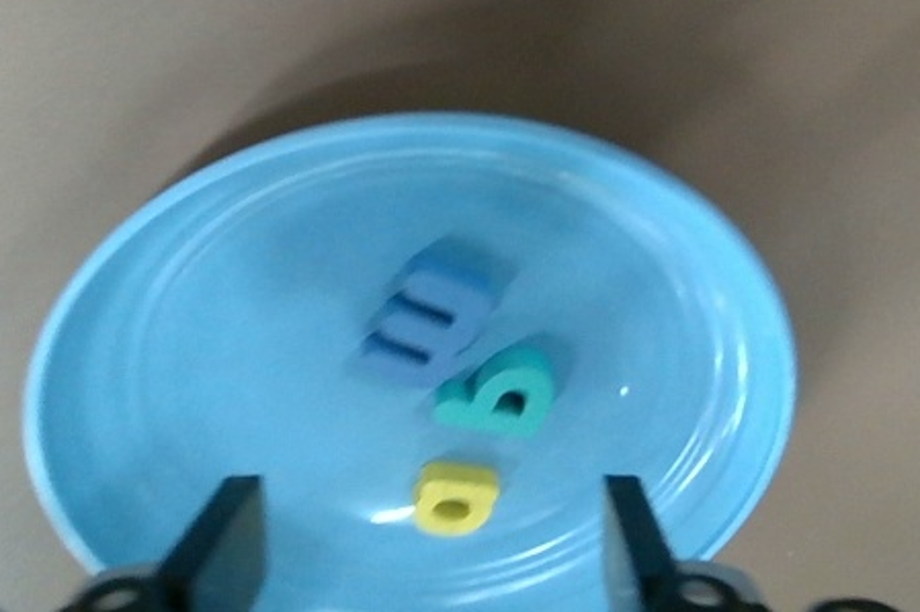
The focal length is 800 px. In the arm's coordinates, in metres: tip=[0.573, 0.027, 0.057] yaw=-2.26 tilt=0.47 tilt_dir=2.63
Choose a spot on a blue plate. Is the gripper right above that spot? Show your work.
Blue plate: pixel (197, 363)
Where the gripper would land: (425, 348)
Gap right in the image: about -0.060 m
Gap up in the image: about -0.001 m
Image right, in the arm's axes = (cos(yaw), sin(yaw)) = (cos(-2.26), sin(-2.26)) = (-0.636, -0.772)
Image up, in the arm's axes = (-sin(yaw), cos(yaw)) = (0.772, -0.636)
Move = gap right * image right + gap up * image up = -0.060 * (-0.636, -0.772) + (-0.001) * (0.772, -0.636) = (0.037, 0.047) m
Target = tip + move = (0.573, 0.027) + (0.037, 0.047) = (0.610, 0.074) m
Distance to move = sqrt(0.037^2 + 0.047^2) = 0.060 m
Lined up (within 0.02 m)? 0.060 >= 0.02, so no
